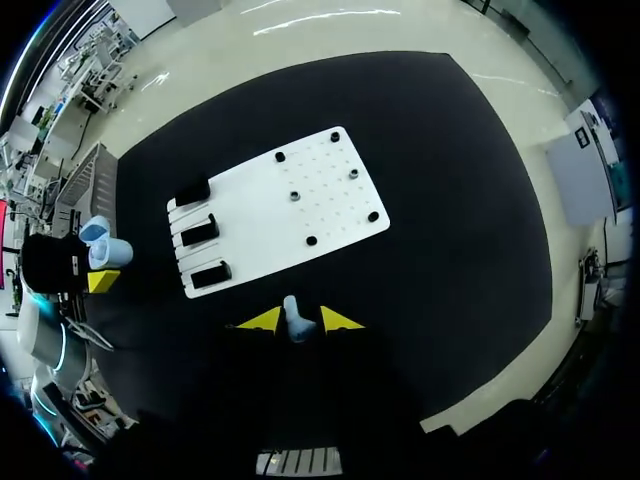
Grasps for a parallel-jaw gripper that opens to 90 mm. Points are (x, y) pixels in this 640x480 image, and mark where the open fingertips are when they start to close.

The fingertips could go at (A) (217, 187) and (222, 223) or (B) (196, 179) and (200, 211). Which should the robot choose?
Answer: B

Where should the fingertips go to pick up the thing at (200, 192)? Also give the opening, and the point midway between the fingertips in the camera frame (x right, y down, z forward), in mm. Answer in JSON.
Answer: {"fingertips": [[190, 179], [195, 219]], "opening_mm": 67, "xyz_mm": [-168, -51, 274]}

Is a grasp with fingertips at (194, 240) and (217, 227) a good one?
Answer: No

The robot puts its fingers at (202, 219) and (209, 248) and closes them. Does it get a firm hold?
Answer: Yes

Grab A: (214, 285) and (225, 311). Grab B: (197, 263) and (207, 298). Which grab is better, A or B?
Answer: B

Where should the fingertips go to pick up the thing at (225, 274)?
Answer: [[213, 260], [222, 291]]

